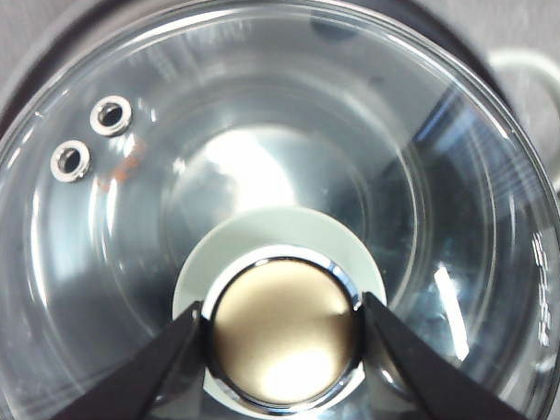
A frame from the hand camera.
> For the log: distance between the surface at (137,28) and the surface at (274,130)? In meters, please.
It's about 0.112 m.
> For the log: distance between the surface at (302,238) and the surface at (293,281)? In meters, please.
It's about 0.019 m.
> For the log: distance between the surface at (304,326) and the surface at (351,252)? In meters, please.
It's about 0.036 m.
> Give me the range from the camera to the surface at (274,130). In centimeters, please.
The camera is 25.8 cm from the surface at (274,130).
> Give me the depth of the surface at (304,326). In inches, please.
Roughly 4.5 in.
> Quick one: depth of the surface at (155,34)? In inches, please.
6.4 in.
